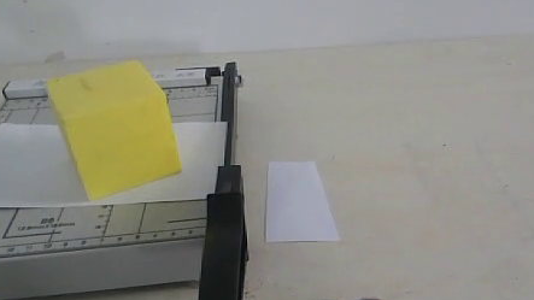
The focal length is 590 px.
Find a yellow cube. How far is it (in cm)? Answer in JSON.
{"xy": [110, 107], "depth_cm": 35.7}
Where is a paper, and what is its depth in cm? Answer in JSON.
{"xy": [300, 216], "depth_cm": 42.0}
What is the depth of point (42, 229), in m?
0.35
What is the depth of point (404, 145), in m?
0.49
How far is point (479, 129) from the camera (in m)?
0.52
